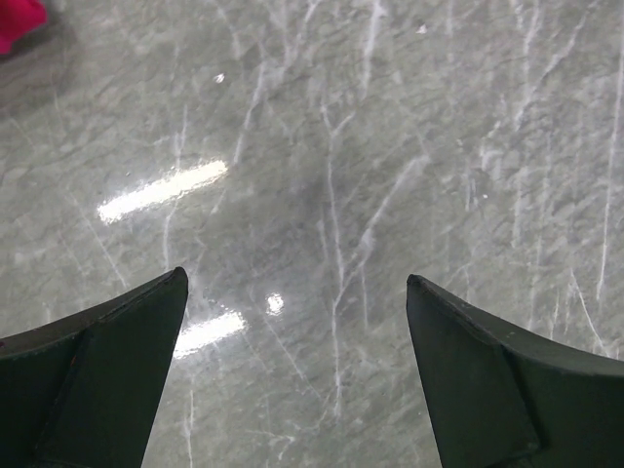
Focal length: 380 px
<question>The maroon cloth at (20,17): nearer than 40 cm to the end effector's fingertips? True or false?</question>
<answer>true</answer>
